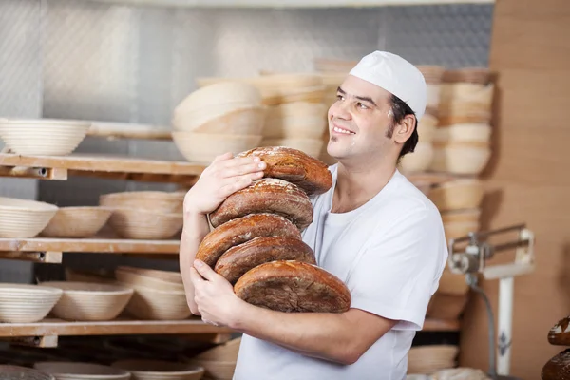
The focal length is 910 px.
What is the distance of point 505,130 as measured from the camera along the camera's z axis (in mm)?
4816

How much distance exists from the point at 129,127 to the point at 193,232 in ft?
5.58

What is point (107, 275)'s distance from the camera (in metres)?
4.22

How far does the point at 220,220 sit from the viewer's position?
7.33 feet

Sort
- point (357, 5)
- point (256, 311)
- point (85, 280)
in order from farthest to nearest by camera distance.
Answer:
point (357, 5) > point (85, 280) > point (256, 311)

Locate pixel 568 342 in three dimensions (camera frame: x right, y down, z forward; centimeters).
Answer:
(108, 58, 346)

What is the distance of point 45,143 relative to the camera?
3537mm

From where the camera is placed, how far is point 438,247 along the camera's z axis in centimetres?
236

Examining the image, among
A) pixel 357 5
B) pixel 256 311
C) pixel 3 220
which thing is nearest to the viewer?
pixel 256 311

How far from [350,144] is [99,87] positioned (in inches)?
102

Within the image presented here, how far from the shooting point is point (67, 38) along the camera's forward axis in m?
4.50

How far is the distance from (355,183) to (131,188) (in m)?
2.50

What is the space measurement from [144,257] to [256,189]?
8.69ft

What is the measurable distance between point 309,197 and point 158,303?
1569 mm

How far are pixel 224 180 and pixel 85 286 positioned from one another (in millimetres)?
2034

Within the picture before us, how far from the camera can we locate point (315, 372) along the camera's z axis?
7.59 ft

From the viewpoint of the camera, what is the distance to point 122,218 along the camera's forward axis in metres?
3.77

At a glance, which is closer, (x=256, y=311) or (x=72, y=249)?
(x=256, y=311)

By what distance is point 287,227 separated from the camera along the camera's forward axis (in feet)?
7.15

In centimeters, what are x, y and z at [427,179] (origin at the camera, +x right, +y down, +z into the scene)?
(71, -5, 454)

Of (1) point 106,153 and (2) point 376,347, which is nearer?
(2) point 376,347

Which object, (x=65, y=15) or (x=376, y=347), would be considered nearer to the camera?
(x=376, y=347)

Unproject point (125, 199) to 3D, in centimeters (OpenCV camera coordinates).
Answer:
(-68, 4, 390)
